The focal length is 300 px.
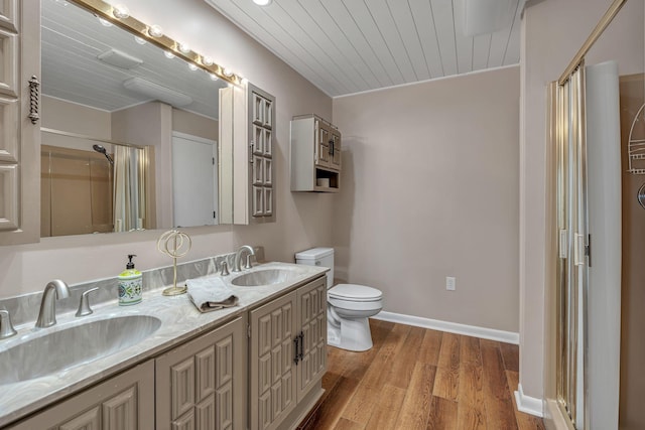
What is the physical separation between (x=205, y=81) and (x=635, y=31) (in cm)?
222

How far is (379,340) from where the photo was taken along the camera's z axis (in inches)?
105

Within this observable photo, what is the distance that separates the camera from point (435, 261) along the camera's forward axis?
2881mm

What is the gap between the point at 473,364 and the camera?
7.50 ft

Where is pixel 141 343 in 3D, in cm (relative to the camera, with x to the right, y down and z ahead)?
(-53, 38, 88)

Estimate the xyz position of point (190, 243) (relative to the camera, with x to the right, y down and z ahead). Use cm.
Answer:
(-72, 15, 165)

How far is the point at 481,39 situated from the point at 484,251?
67.1 inches

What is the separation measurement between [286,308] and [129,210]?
2.81ft

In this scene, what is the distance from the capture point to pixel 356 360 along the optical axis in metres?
2.35

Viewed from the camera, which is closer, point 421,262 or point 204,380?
point 204,380

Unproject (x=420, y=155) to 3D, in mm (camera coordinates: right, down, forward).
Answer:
(950, -575, 2910)

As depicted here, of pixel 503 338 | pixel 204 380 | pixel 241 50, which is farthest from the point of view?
pixel 503 338

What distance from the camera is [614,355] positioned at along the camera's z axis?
133 centimetres

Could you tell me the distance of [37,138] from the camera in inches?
36.2

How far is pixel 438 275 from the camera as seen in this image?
9.43 feet

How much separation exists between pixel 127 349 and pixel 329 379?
62.0 inches

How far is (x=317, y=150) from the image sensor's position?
247 centimetres

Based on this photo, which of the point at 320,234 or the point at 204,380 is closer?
the point at 204,380

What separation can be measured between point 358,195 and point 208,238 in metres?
1.82

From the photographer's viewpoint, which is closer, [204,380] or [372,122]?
[204,380]

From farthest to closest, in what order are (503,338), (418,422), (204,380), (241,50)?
(503,338) > (241,50) > (418,422) > (204,380)

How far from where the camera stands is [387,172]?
3064 millimetres

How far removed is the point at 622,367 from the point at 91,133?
2.56 meters
